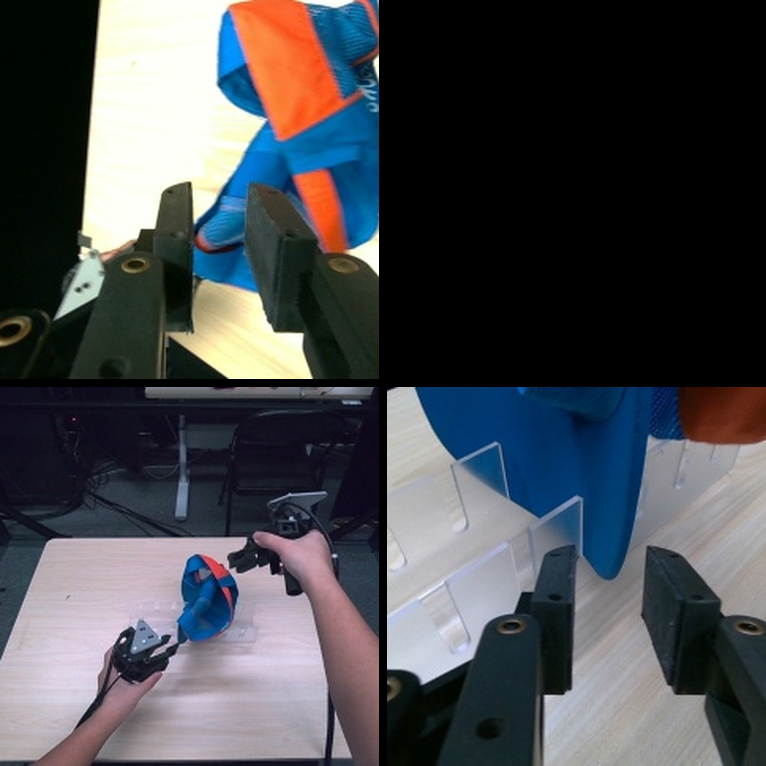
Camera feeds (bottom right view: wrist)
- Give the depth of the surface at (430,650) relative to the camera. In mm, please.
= 141
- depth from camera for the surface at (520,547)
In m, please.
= 0.143
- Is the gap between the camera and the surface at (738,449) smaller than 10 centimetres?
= no
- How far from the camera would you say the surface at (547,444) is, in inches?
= 6.2
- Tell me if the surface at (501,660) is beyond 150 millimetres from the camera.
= no
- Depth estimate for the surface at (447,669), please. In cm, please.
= 15.3
